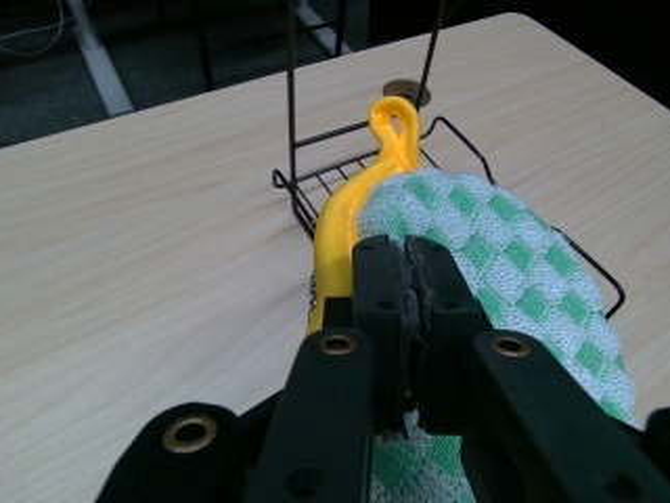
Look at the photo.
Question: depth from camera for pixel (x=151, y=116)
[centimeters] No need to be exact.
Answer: 41

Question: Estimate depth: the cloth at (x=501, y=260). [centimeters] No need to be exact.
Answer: 13

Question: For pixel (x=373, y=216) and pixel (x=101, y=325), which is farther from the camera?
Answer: pixel (x=101, y=325)

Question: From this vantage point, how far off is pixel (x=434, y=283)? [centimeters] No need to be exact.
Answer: 9

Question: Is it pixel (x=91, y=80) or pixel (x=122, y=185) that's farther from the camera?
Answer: pixel (x=91, y=80)

